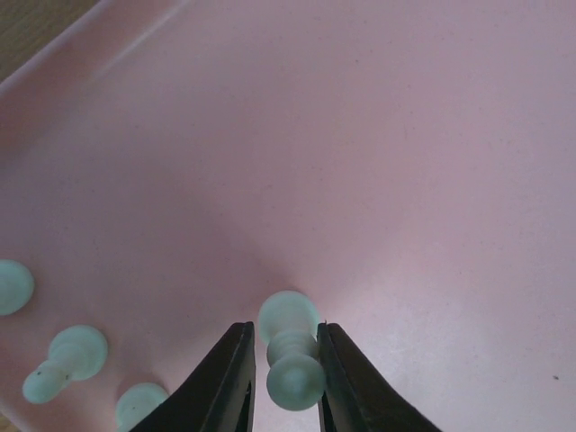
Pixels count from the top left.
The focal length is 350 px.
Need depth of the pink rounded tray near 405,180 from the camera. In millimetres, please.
111
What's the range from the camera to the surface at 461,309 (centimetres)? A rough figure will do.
12
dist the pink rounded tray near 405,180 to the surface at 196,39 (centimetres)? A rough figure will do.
8
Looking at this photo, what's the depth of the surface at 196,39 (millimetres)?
102
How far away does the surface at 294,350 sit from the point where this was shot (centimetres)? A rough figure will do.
8
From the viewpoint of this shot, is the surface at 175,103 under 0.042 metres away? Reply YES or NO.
NO
